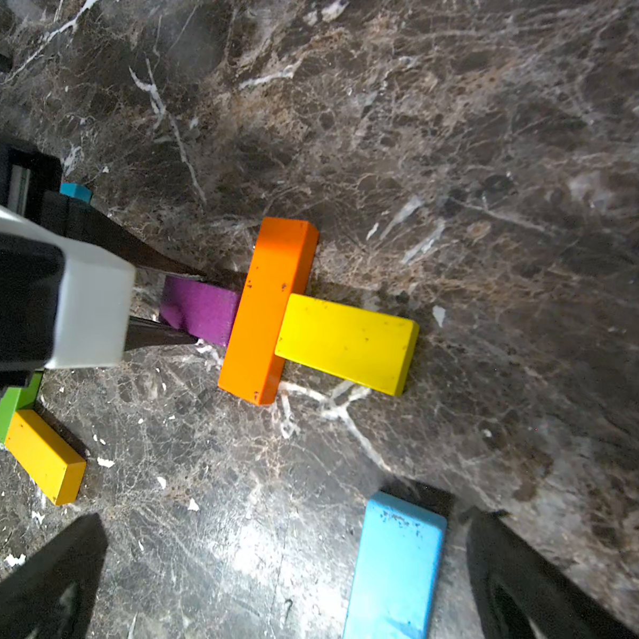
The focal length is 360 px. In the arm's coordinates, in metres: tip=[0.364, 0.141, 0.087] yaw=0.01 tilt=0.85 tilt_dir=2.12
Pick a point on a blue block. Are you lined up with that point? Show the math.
Blue block: pixel (405, 531)
Going straight down, the gripper lands at: (366, 488)
Gap right in the picture: about 0.019 m
Gap up in the picture: about -0.010 m
Picture right, in the arm's axes = (cos(yaw), sin(yaw)) = (cos(0.01), sin(0.01)) = (1.000, 0.010)
Picture up, in the arm's axes = (-sin(yaw), cos(yaw)) = (-0.010, 1.000)
Move = gap right * picture right + gap up * picture up = 0.019 * (1.000, 0.010) + (-0.010) * (-0.010, 1.000) = (0.019, -0.010) m
New position = tip + move = (0.364, 0.141) + (0.019, -0.010) = (0.383, 0.131) m
Distance to move = sqrt(0.019^2 + (-0.010)^2) = 0.021 m
Lined up (within 0.02 m)? 0.021 >= 0.02, so no
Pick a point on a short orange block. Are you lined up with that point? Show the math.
Short orange block: pixel (288, 238)
Going straight down, the gripper lands at: (366, 488)
Gap right in the picture: about -0.029 m
Gap up in the picture: about 0.111 m
Picture right, in the arm's axes = (cos(yaw), sin(yaw)) = (cos(0.01), sin(0.01)) = (1.000, 0.010)
Picture up, in the arm's axes = (-sin(yaw), cos(yaw)) = (-0.010, 1.000)
Move = gap right * picture right + gap up * picture up = -0.029 * (1.000, 0.010) + 0.111 * (-0.010, 1.000) = (-0.030, 0.111) m
New position = tip + move = (0.364, 0.141) + (-0.030, 0.111) = (0.334, 0.252) m
Distance to move = sqrt((-0.030)^2 + 0.111^2) = 0.115 m
Lined up (within 0.02 m)? 0.115 >= 0.02, so no
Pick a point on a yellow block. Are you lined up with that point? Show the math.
Yellow block: pixel (352, 342)
Going straight down, the gripper lands at: (366, 488)
Gap right in the picture: about 0.002 m
Gap up in the picture: about 0.058 m
Picture right, in the arm's axes = (cos(yaw), sin(yaw)) = (cos(0.01), sin(0.01)) = (1.000, 0.010)
Picture up, in the arm's axes = (-sin(yaw), cos(yaw)) = (-0.010, 1.000)
Move = gap right * picture right + gap up * picture up = 0.002 * (1.000, 0.010) + 0.058 * (-0.010, 1.000) = (0.001, 0.058) m
New position = tip + move = (0.364, 0.141) + (0.001, 0.058) = (0.365, 0.199) m
Distance to move = sqrt(0.001^2 + 0.058^2) = 0.058 m
Lined up (within 0.02 m)? 0.058 >= 0.02, so no
